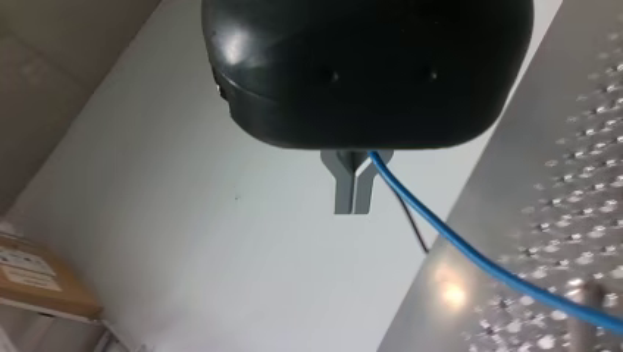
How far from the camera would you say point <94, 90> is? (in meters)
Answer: 2.129
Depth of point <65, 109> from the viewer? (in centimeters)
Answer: 206.0
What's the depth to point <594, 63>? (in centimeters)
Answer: 34.4
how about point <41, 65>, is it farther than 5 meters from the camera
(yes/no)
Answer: no
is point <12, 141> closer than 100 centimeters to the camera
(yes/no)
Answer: no
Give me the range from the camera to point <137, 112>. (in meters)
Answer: 1.884
